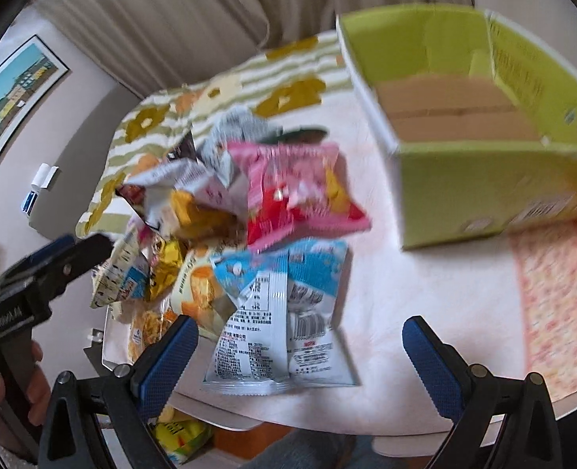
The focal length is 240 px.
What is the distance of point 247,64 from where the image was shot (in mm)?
977

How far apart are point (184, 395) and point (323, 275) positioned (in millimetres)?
227

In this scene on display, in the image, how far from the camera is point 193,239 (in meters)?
0.27

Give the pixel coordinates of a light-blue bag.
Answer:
(282, 315)

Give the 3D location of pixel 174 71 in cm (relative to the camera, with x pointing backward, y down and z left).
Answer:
(-125.3, -113.4, 79.6)

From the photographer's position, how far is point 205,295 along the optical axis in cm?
22.2

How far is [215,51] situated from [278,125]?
1.35 metres

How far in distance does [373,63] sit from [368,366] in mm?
392

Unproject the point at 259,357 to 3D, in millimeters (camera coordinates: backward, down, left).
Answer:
(-162, 91, 23)

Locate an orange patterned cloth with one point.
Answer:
(559, 303)

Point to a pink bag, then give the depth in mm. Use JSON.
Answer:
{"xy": [298, 189], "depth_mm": 204}

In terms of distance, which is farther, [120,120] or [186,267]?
[120,120]

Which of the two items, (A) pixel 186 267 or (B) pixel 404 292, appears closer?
(B) pixel 404 292

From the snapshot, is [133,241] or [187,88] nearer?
[133,241]

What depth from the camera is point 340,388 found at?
0.17 m

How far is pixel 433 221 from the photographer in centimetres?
14.4

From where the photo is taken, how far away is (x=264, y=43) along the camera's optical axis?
1.07 meters

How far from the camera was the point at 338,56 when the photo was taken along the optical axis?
756mm

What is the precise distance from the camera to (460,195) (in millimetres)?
113

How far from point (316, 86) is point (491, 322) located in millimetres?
784
